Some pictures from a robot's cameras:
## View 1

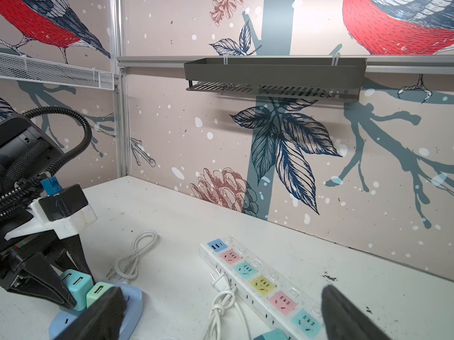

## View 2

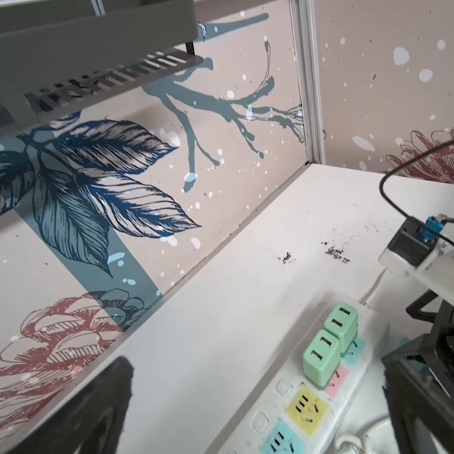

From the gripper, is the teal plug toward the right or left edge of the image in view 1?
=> left
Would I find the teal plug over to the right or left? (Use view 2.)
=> right
